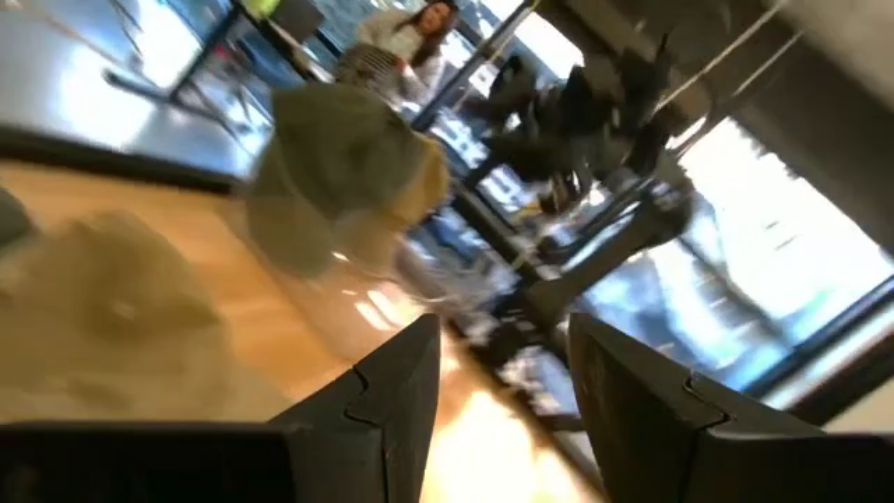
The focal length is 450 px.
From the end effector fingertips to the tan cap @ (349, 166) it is 15.2 inches.
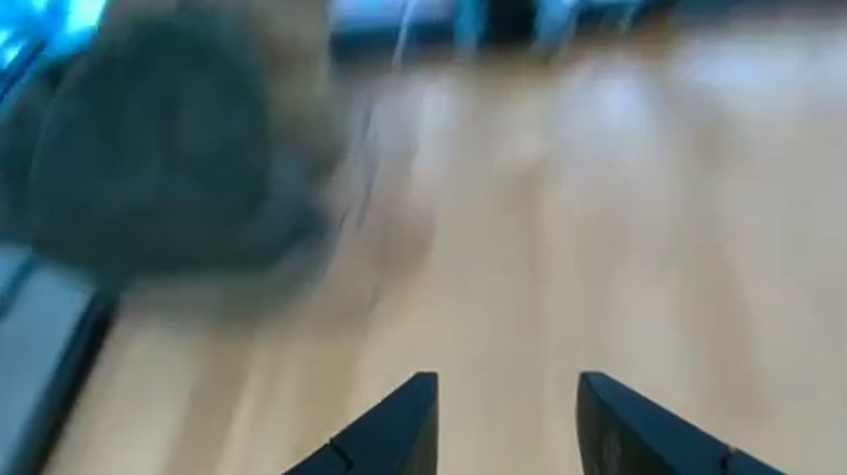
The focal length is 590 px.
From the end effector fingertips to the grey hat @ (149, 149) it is 15.0 inches.
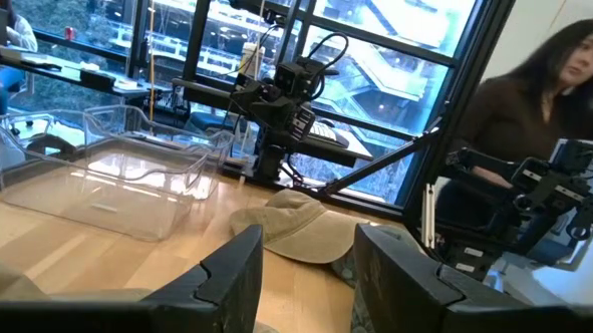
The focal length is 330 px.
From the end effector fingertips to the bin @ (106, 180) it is 15.4 inches.
